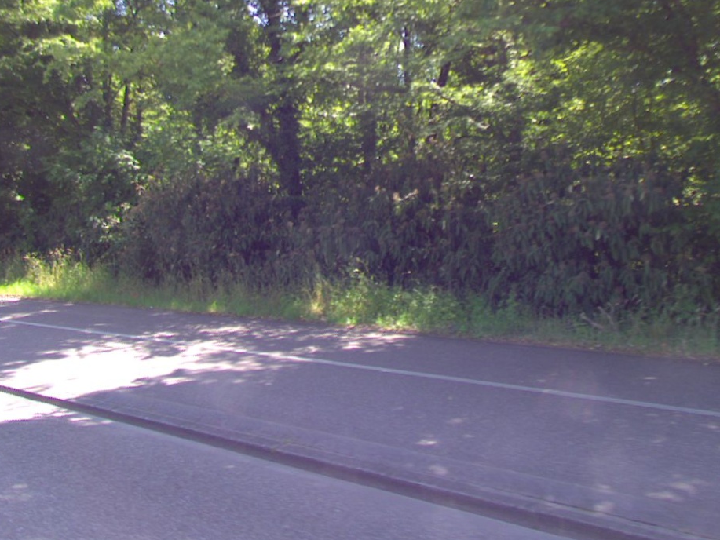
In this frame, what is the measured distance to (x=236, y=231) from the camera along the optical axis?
15.4m

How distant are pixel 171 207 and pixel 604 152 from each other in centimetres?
851

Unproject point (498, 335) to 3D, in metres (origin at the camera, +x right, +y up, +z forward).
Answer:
(1.64, -0.75, 9.56)

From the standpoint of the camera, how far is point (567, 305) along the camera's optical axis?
37.1ft

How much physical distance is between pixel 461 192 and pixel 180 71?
509 cm

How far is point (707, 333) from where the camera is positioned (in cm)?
912

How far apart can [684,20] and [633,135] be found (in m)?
2.95

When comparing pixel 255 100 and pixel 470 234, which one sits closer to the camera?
pixel 470 234

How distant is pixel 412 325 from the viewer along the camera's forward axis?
10.7m

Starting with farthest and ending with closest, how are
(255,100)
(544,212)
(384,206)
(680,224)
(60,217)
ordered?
(60,217) > (255,100) > (384,206) > (544,212) > (680,224)

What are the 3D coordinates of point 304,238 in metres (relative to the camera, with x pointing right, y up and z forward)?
(-1.03, 0.56, 14.17)

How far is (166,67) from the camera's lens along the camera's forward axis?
511 inches

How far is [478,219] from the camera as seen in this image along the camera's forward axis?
14.0m

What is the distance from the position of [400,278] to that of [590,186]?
4203mm

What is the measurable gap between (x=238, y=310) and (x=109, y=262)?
7584 millimetres

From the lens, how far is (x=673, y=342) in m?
8.69

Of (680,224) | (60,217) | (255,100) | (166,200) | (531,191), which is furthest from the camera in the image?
(60,217)

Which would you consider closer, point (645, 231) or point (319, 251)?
point (645, 231)

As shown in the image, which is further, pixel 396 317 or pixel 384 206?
pixel 384 206

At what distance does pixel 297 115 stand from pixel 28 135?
560 inches

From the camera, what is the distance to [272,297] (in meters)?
13.3

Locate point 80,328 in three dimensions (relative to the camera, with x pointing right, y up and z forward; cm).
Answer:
(-422, -86, 1162)

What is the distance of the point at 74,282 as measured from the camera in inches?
658
